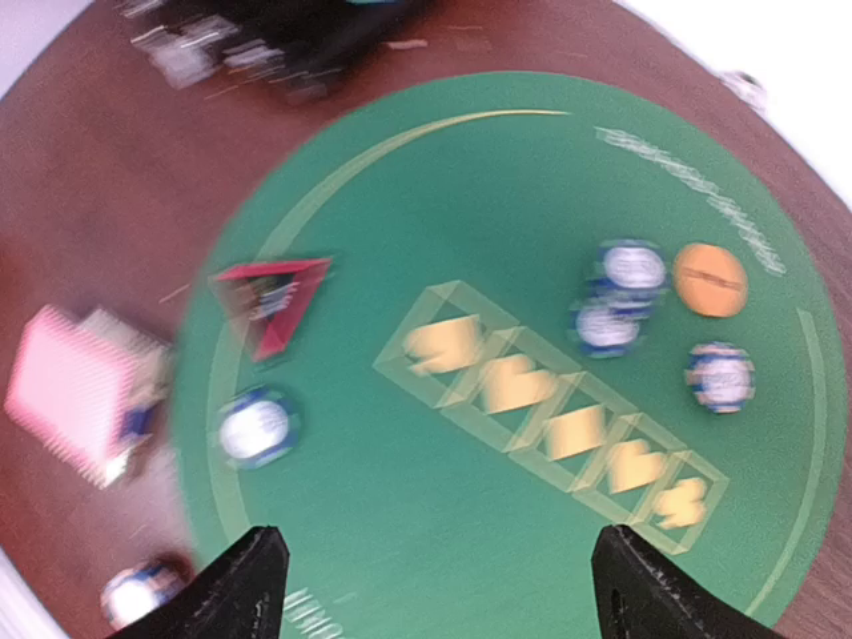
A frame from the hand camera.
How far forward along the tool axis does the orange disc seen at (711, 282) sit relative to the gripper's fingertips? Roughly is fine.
About 18 cm
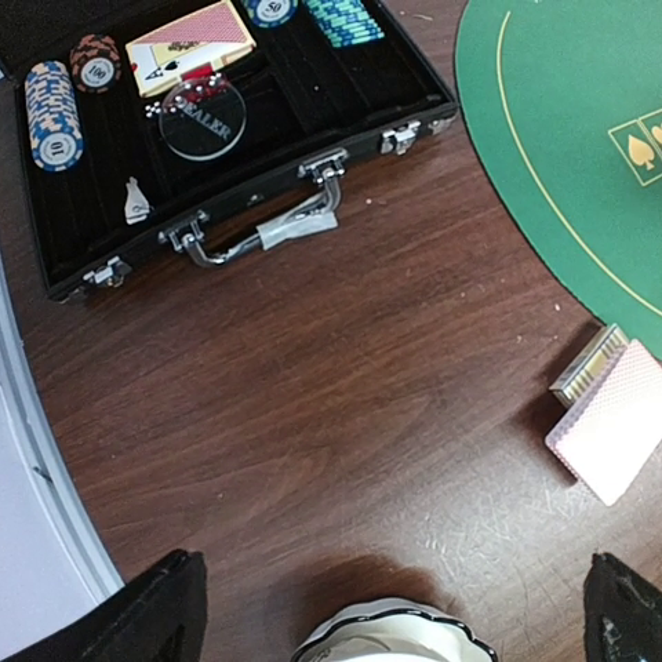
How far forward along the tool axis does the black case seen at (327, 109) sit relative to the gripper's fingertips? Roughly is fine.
About 26 cm
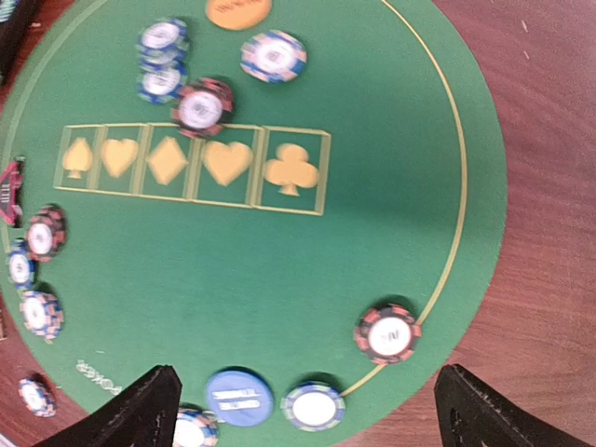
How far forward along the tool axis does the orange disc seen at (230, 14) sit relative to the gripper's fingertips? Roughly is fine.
About 19 cm
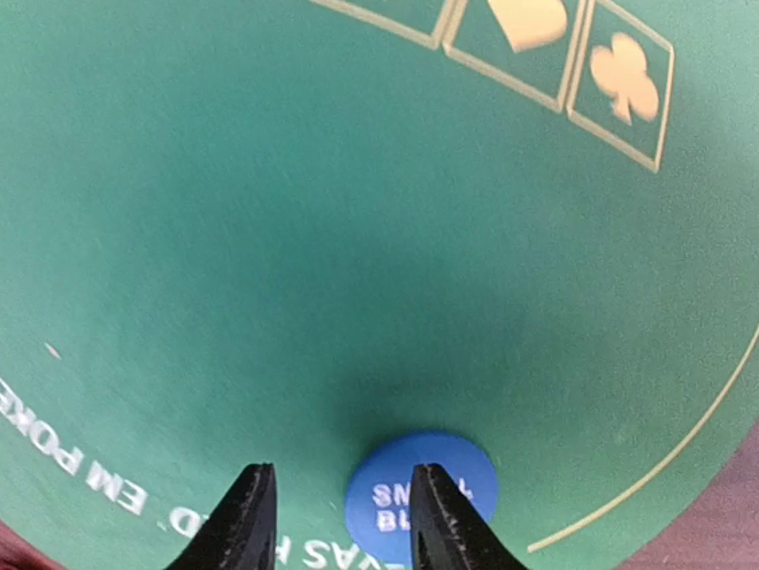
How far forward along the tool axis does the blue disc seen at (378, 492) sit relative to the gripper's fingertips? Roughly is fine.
About 2 cm
